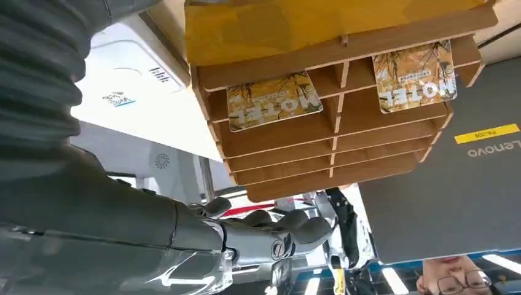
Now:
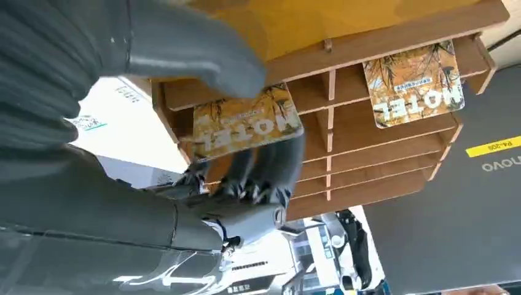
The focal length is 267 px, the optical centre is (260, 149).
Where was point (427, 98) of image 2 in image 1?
[425, 89]
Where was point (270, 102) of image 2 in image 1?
[293, 86]
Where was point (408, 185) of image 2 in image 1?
[402, 165]
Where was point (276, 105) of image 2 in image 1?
[299, 88]
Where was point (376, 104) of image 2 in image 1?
[382, 92]
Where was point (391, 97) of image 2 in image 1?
[395, 86]
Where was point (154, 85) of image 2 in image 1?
[192, 68]
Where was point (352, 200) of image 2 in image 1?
[351, 178]
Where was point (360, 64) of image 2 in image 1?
[370, 57]
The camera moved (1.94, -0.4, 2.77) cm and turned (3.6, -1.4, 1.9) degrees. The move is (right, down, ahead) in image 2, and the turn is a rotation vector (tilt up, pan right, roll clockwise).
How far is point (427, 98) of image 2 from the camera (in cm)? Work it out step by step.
Same point in image 1: (425, 89)
Lens distortion: small
With the camera's turn undone = (425, 89) rotated by (-3.6, 1.4, -1.9) degrees = (430, 100)
Parallax in x = 430 - 427 = 3 px, too small to triangulate
Depth by eye ≈ 16.4 cm
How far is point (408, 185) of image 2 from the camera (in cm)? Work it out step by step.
Same point in image 1: (402, 165)
Lens distortion: small
With the camera's turn undone = (402, 165) rotated by (-3.6, 1.4, -1.9) degrees = (412, 177)
Parallax in y = 177 - 185 = -8 px, too small to triangulate
Depth by eye ≈ 26.7 cm
